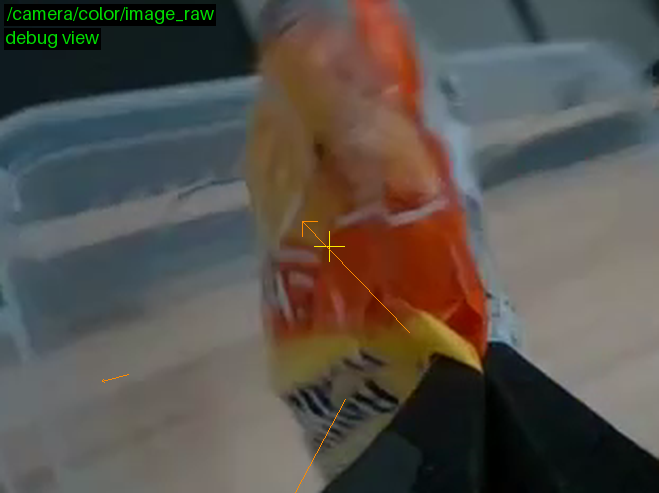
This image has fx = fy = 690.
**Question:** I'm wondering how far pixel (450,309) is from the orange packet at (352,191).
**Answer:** 2.6 cm

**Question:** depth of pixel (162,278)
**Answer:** 31.5 cm

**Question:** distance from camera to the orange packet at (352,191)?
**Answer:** 11.5 cm

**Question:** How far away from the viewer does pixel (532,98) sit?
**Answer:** 41.9 cm

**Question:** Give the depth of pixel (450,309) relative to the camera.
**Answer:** 10.4 cm

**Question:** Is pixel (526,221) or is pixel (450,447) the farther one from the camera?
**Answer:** pixel (526,221)

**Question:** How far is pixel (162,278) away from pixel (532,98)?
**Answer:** 25.0 cm

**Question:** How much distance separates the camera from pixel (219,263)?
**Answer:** 32.7 cm

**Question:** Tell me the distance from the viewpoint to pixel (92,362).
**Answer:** 29.5 cm

